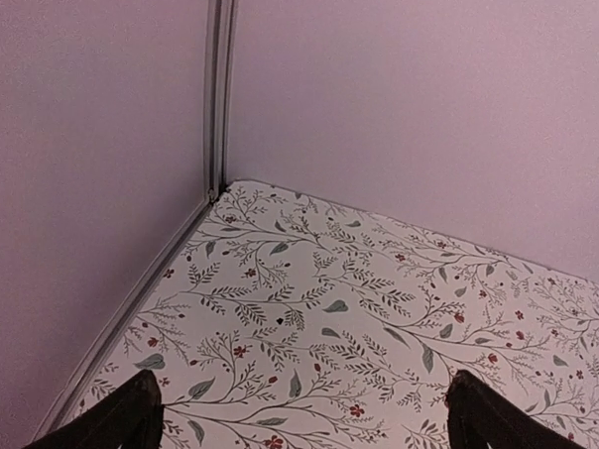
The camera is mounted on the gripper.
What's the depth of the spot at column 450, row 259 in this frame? Somewhere near 50 centimeters.
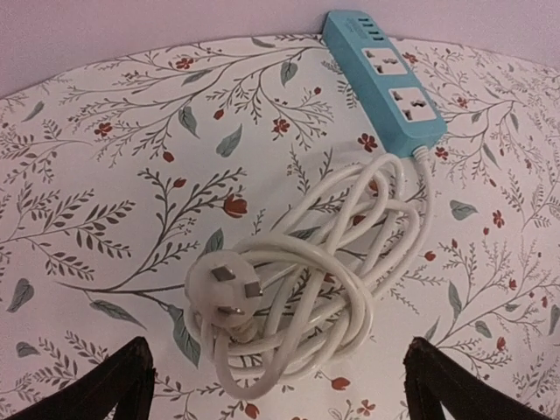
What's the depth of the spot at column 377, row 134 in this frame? Somewhere near 23 centimeters.
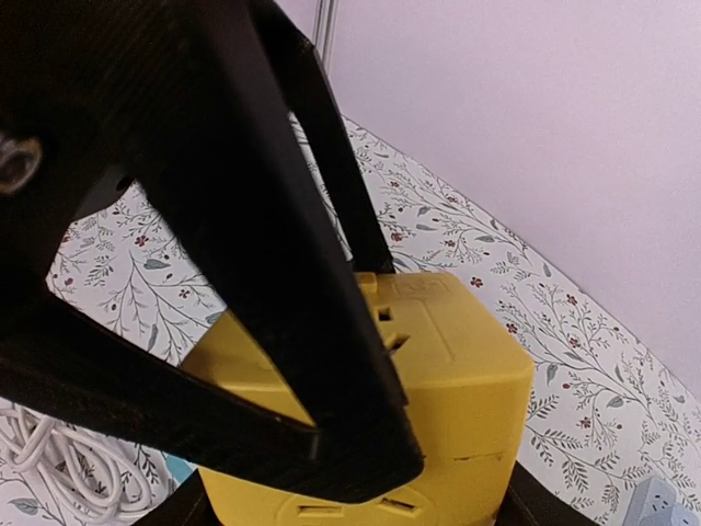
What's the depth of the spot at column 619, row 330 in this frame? Somewhere near 41 centimeters.
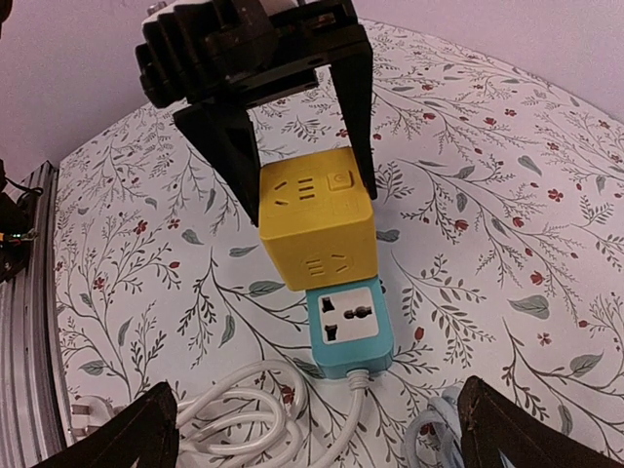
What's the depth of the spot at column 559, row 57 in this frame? Somewhere near 34 centimeters.
